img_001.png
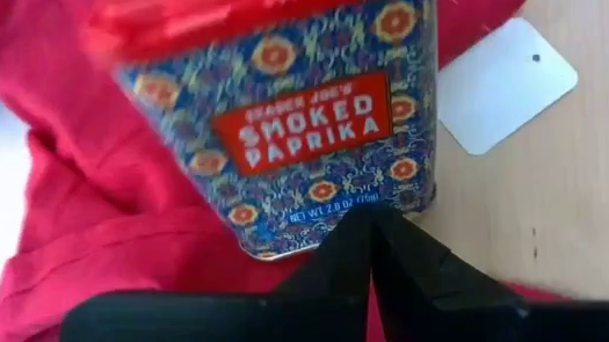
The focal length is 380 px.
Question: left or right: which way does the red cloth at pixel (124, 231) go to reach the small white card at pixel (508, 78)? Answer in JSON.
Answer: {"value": "right"}

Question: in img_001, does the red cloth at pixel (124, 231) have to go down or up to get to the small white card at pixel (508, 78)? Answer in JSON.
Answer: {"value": "up"}

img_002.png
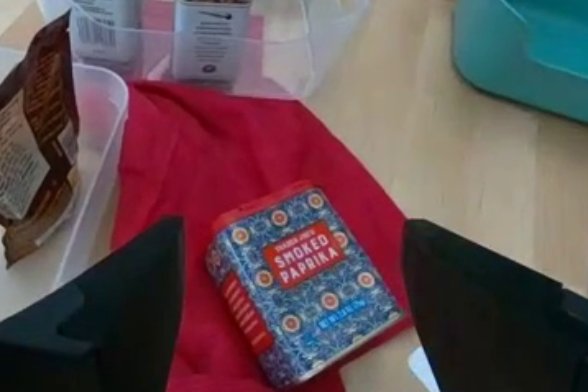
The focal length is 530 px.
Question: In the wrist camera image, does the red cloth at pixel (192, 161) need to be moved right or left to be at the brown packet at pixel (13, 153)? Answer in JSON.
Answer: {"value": "left"}

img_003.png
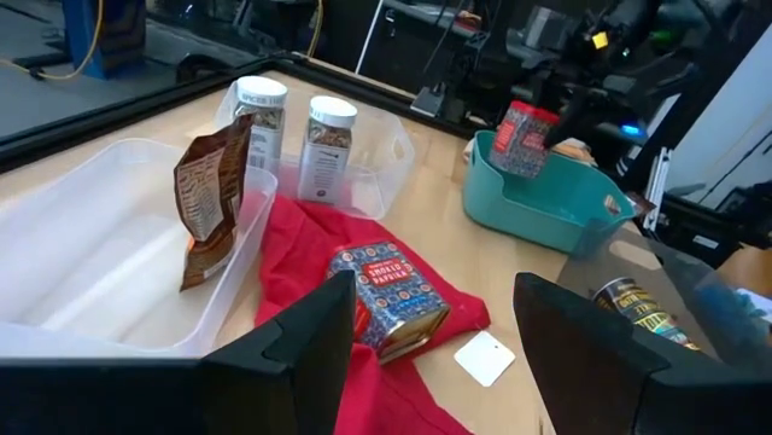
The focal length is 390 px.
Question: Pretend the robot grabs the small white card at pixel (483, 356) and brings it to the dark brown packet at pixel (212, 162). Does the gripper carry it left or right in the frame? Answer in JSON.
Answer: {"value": "left"}

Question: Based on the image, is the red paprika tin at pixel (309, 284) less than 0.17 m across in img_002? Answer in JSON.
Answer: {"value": true}

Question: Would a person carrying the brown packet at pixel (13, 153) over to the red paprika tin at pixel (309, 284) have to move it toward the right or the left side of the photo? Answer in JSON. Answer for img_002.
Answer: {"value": "right"}

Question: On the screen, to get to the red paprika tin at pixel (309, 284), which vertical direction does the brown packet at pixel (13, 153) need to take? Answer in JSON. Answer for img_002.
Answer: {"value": "down"}

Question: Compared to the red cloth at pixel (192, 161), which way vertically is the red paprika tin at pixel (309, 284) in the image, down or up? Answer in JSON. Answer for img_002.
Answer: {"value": "down"}

